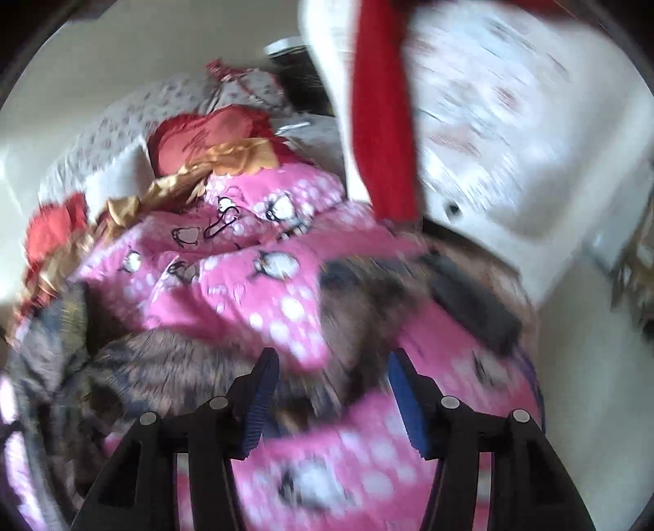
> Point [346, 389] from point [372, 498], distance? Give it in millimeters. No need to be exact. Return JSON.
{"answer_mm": 95}
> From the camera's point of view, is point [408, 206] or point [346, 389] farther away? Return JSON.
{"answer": "point [408, 206]"}
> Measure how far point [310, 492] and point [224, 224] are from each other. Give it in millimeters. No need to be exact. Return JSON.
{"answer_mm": 387}
